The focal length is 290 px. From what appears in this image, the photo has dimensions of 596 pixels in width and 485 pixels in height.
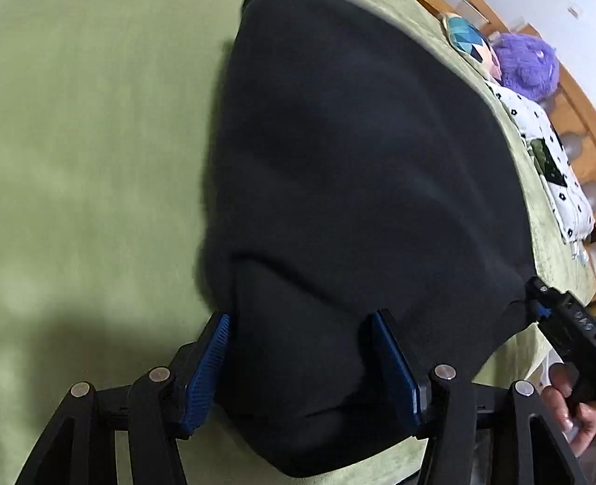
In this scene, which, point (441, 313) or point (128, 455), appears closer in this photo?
point (128, 455)

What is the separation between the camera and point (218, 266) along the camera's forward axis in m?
0.122

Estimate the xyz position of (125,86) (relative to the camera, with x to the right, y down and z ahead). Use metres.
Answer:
(-0.114, -0.103, 0.145)

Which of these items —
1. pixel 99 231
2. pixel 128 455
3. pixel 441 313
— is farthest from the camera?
pixel 441 313

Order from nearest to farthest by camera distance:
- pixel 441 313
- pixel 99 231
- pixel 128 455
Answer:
pixel 128 455 < pixel 99 231 < pixel 441 313

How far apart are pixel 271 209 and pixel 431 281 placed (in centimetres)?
8.8

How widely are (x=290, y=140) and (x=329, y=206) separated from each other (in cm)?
3.7

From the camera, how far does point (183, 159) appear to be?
14.7cm

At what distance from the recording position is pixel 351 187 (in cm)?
13.1

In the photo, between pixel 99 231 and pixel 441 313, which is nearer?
pixel 99 231

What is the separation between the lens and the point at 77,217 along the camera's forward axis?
0.358 ft

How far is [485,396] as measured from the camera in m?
0.062

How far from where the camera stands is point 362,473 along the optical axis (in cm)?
12.9

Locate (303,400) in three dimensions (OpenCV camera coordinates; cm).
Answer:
(0.2, 5.8, 9.5)

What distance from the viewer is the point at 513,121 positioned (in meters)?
0.754

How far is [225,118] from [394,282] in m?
0.118

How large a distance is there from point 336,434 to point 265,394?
3.4 cm

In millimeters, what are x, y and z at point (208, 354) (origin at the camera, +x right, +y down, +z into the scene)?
(-29, 36, 85)

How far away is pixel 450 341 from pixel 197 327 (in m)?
0.130

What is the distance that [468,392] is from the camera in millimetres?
60

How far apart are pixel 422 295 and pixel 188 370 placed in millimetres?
111

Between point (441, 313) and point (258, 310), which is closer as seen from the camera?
point (258, 310)

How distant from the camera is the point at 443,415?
5.5cm
